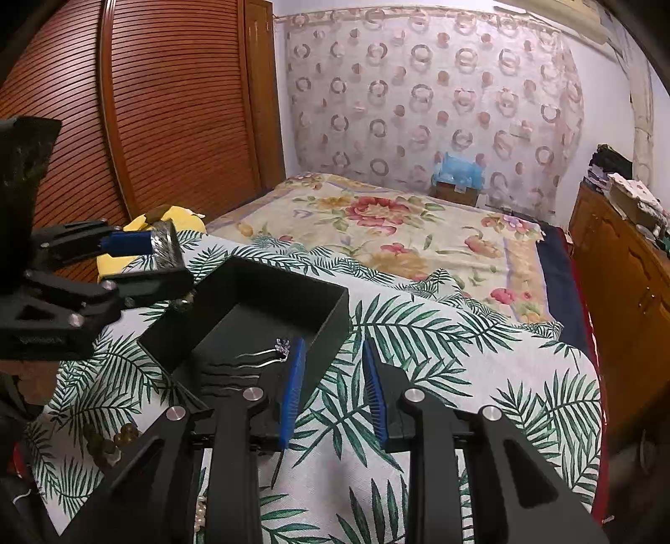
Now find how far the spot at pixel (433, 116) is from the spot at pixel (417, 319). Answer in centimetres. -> Just about 184.3 cm.
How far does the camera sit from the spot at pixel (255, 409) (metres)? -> Approximately 0.071 m.
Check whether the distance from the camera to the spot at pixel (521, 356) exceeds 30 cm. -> no
